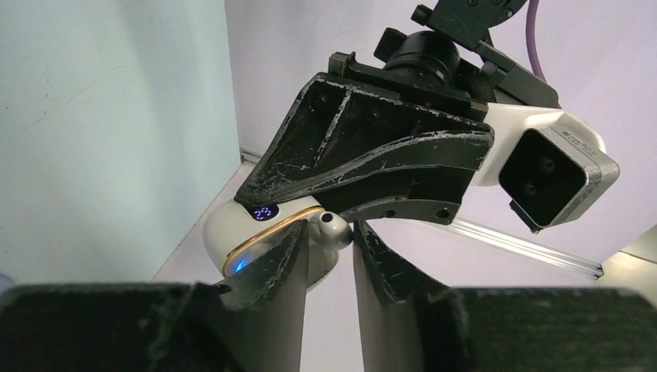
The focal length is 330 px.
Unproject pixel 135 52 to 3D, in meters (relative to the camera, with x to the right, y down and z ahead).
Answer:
(-0.262, -0.181, 0.441)

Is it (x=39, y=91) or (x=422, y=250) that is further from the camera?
(x=422, y=250)

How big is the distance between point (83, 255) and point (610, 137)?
0.895 meters

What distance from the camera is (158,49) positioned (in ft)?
1.574

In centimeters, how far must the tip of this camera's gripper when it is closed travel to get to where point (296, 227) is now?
2.4

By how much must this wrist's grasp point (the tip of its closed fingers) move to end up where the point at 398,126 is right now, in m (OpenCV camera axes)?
(0.035, -0.049, 0.024)

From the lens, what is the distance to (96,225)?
472 mm

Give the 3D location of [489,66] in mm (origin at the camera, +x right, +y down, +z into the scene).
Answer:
(109, -84, 229)

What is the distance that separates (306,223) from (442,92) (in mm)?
102

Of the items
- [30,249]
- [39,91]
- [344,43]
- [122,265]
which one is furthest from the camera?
[344,43]

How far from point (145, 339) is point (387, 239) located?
80.6 cm

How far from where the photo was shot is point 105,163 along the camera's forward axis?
0.453 metres

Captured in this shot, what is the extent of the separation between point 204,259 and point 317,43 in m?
0.512

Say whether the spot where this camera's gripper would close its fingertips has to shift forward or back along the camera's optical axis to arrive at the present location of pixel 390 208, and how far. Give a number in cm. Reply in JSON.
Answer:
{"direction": "forward", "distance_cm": 4.1}

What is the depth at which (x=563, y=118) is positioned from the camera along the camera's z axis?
175 millimetres

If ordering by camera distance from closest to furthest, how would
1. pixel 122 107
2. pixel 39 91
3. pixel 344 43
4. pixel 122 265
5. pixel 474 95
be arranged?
pixel 474 95
pixel 39 91
pixel 122 107
pixel 122 265
pixel 344 43

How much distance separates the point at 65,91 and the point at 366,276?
1.416 ft

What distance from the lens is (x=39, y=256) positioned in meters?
0.400

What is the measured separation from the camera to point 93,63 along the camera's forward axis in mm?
389

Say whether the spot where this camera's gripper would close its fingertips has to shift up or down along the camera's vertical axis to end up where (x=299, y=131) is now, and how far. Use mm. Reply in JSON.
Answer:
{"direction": "up", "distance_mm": 46}

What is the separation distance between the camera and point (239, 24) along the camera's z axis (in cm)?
69.3

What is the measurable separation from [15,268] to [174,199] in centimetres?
27.9

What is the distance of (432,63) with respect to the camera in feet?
0.714

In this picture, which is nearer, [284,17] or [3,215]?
[3,215]

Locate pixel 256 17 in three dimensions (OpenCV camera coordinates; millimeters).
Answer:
(-152, -344, 672)

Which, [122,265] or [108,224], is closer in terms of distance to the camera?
[108,224]

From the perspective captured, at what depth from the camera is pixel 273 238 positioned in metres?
0.137
